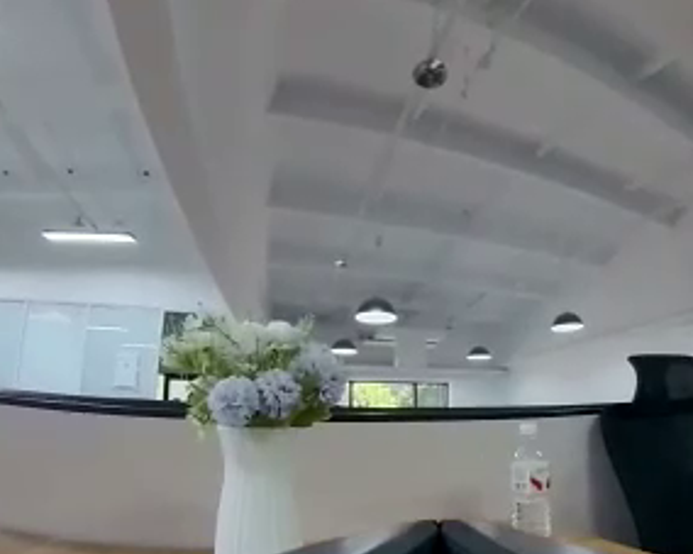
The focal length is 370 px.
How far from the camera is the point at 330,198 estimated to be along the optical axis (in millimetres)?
4553

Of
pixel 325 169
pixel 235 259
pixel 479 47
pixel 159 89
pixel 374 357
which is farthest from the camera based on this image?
pixel 374 357

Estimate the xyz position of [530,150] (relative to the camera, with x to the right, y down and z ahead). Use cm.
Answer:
(187.9, -142.3, 357.6)

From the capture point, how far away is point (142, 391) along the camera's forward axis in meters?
4.330

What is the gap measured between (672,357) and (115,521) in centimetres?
137.7

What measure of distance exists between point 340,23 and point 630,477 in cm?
315.8

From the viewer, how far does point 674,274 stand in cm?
395.0

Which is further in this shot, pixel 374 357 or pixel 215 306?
pixel 374 357

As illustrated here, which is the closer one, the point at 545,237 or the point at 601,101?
the point at 601,101

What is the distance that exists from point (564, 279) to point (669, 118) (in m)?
3.604

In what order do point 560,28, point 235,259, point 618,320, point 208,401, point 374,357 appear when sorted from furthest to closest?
point 374,357 > point 618,320 > point 235,259 > point 560,28 > point 208,401

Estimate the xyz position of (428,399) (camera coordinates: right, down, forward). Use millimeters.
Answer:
(1342, 2066, 5898)

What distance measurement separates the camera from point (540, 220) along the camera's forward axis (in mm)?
4542

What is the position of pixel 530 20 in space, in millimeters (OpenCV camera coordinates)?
(1183, -1893, 2220)

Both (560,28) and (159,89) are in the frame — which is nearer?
(159,89)

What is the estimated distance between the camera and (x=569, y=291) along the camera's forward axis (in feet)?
18.338

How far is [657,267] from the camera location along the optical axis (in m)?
4.204

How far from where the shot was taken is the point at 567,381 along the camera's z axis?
5.067m

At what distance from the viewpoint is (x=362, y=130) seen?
352.7 centimetres

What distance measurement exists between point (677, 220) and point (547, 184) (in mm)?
2377

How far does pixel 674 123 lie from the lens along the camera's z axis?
2451mm

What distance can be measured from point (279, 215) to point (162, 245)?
1.707 metres

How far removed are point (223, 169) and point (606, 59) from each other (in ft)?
9.576
